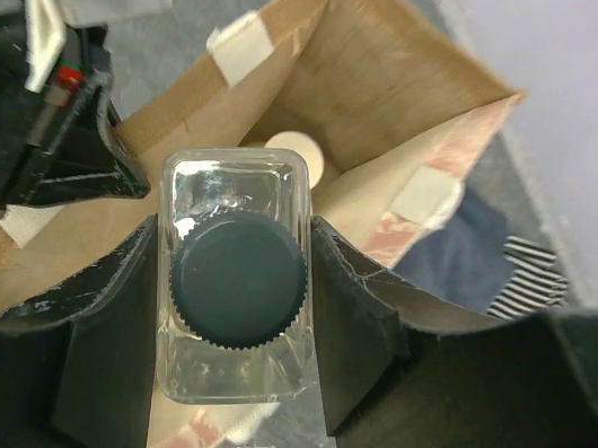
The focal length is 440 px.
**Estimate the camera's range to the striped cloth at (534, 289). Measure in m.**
Its depth is about 0.488 meters.

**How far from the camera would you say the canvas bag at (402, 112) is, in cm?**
35.8 centimeters.

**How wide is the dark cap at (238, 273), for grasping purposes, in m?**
0.037 meters

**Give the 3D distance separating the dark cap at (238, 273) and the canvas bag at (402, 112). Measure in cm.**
Just about 28.4 centimeters.

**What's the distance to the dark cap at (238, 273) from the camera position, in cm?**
It's roughly 11.9 centimeters from the lens.

